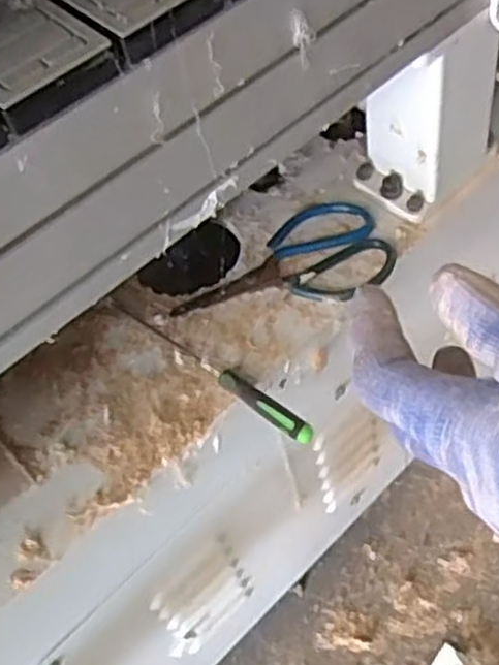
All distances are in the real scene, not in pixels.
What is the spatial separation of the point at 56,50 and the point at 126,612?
502 mm

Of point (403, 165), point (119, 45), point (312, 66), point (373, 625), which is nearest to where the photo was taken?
point (119, 45)

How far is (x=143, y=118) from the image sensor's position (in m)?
0.40

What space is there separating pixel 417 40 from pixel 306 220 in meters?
0.21

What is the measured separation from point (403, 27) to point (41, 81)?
263 mm

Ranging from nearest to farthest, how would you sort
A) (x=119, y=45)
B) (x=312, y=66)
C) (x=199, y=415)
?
1. (x=119, y=45)
2. (x=312, y=66)
3. (x=199, y=415)

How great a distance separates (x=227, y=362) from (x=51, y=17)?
0.32 m

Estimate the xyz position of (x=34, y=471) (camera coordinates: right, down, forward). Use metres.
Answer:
(-0.158, 0.102, 0.612)

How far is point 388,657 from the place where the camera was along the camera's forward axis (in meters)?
1.06

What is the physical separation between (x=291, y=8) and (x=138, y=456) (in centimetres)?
34.0

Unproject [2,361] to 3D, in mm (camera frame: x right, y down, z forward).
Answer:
(-131, 15, 441)

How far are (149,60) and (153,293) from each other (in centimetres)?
32.0

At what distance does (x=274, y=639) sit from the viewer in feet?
3.60

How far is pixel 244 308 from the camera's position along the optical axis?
2.180 ft

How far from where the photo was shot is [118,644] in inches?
28.44

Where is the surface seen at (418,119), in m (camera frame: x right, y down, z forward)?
(0.136, -0.172, 0.617)

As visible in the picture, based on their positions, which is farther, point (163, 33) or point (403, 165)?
point (403, 165)

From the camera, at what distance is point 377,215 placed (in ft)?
2.27

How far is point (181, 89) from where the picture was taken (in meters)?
0.41

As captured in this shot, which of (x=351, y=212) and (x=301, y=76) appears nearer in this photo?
(x=301, y=76)

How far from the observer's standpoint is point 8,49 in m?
0.37

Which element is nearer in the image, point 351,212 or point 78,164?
point 78,164

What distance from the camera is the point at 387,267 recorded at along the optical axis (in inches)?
26.09
